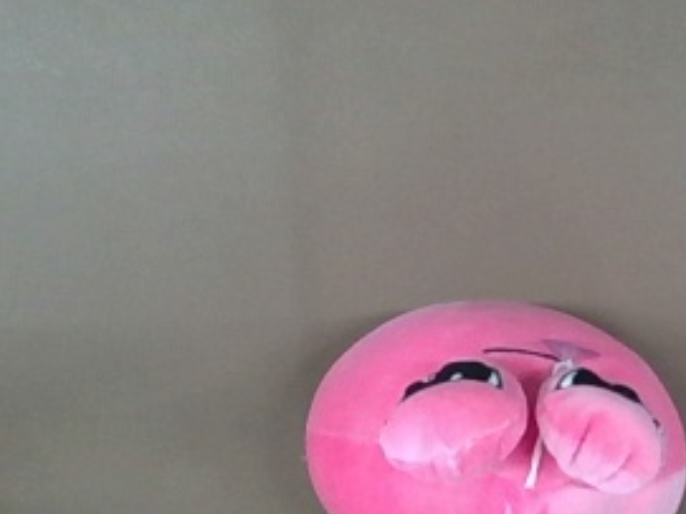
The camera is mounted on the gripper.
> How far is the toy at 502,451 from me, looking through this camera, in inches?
Somewhere near 14.1 in.
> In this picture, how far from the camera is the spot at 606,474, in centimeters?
It's roughly 35.9 cm from the lens.
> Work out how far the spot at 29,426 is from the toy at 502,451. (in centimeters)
Straight line: 32.7 cm.
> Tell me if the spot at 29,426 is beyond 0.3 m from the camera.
yes
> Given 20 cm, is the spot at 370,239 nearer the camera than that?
no
